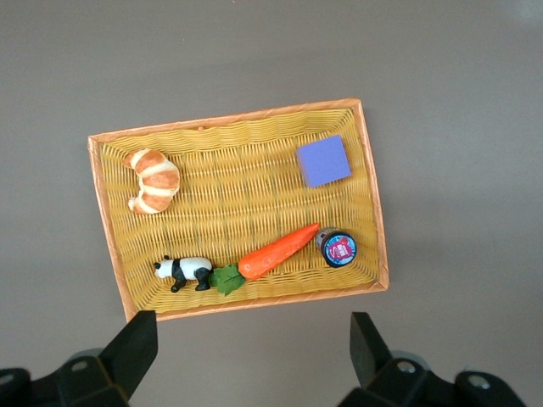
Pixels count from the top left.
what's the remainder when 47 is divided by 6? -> The remainder is 5.
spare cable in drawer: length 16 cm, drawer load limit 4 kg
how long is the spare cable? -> 16 cm
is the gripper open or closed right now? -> Open, jaws apart
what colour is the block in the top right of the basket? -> Blue-purple
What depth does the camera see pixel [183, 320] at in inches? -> Approximately 21.7 in.
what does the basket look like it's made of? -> It looks like woven wicker or a similar woven material.
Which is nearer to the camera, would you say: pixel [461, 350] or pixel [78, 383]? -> Pixel [78, 383].
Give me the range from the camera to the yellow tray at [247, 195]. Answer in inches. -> Approximately 20.9 in.
